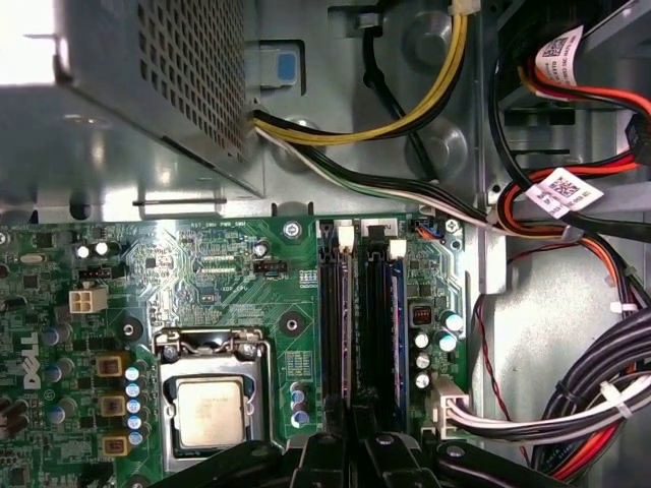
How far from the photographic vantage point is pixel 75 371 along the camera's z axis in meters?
0.18

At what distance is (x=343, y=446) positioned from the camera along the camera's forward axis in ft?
0.33

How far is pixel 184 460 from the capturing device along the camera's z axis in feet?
0.60

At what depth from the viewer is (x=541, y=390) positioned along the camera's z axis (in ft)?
0.67

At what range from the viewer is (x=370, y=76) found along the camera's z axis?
19.1 centimetres

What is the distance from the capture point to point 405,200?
0.594 ft

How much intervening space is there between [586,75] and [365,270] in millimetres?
107

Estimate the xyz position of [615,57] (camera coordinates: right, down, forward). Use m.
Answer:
(0.096, -0.063, 0.131)

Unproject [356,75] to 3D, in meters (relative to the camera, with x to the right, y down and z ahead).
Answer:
(0.015, -0.083, 0.192)

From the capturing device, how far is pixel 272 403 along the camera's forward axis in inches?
7.25

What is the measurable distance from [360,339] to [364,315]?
0.01 meters

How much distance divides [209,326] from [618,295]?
168 mm

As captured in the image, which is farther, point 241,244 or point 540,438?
point 241,244

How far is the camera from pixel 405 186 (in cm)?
18.1

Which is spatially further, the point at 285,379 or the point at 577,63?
the point at 285,379

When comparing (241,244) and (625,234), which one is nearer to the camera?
(625,234)

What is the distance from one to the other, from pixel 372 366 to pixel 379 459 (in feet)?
0.24

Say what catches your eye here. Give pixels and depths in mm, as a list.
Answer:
- processor socket [209, 408]: 181 mm
- green motherboard [204, 264]: 184 mm
